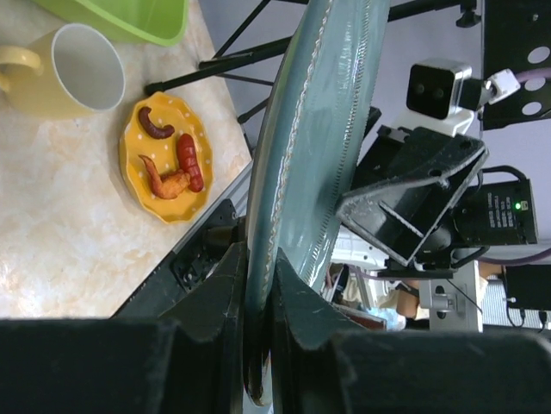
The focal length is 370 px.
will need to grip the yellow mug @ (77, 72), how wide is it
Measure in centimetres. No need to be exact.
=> 7 centimetres
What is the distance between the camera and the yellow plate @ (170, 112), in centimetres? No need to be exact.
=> 57 centimetres
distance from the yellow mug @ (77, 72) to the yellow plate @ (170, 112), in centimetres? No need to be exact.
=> 19 centimetres
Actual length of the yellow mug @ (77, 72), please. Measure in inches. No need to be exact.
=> 4 inches
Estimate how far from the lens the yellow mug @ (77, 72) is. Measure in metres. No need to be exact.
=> 0.39 metres
